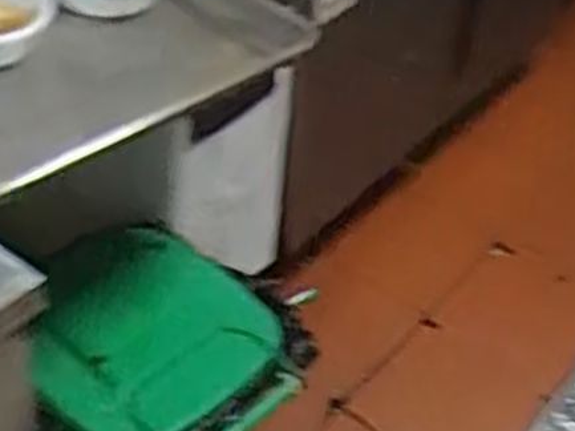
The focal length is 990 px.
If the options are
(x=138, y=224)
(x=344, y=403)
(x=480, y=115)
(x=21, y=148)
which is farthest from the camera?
(x=480, y=115)

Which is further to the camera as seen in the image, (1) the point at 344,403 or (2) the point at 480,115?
(2) the point at 480,115

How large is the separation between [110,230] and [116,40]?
28.6 cm

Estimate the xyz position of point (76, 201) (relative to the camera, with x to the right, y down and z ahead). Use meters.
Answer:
(-0.316, -0.021, 1.512)

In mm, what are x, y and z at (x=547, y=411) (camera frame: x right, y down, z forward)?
(552, 416, 2074)

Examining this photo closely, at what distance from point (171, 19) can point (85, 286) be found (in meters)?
0.387

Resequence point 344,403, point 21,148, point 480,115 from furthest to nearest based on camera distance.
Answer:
1. point 480,115
2. point 344,403
3. point 21,148

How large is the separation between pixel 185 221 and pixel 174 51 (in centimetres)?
37.9

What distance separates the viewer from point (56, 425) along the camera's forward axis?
126.8 centimetres

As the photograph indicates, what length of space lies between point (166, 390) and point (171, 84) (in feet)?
1.337

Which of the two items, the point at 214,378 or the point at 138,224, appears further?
the point at 138,224

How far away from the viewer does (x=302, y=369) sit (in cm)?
138.4

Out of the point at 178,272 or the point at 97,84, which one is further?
the point at 178,272

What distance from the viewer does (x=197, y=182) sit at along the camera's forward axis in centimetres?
162.1

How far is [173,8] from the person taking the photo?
135.9 centimetres

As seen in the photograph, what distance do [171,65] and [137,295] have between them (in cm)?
32.8

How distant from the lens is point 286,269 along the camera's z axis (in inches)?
86.58

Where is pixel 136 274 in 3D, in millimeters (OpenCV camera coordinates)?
(-215, 84, 1427)

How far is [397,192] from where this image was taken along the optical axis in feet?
7.579

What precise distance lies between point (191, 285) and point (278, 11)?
41.4cm

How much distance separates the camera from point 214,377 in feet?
4.512

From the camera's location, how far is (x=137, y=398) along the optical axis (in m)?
1.313

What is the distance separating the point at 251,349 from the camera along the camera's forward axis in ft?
4.623
